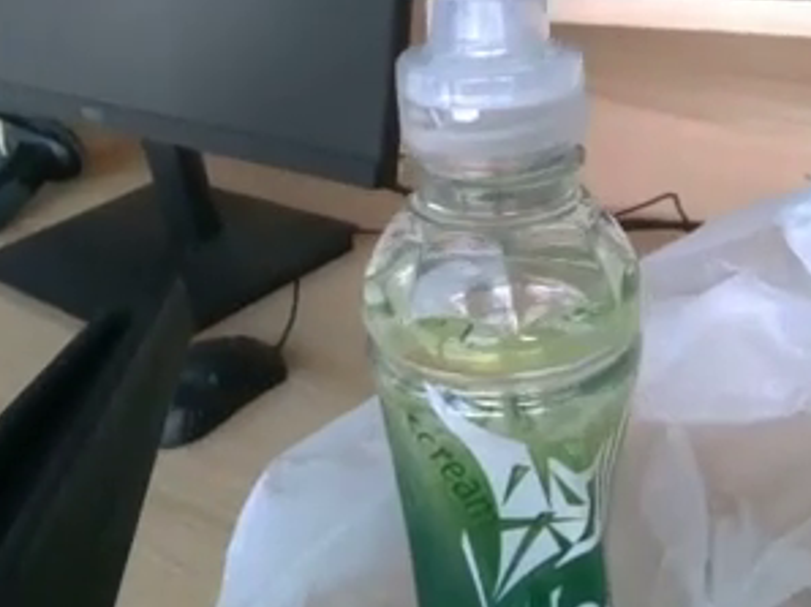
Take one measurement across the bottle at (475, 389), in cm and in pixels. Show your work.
True size ≈ 5.5 cm
Opposite edges: (379, 389), (630, 389)
Apparent size = 630 - 379 = 251 px
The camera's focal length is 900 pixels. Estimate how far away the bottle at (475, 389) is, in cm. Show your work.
Distance = focal length * true size / apparent size = 900 * 5.5 / 251 = 19.7 cm
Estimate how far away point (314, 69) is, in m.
0.435
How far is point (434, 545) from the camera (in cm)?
21.9
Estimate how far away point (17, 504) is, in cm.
8.4
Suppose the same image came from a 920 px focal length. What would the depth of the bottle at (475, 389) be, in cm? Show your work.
Distance = focal length * true size / apparent size = 920 * 5.5 / 251 = 20.2 cm
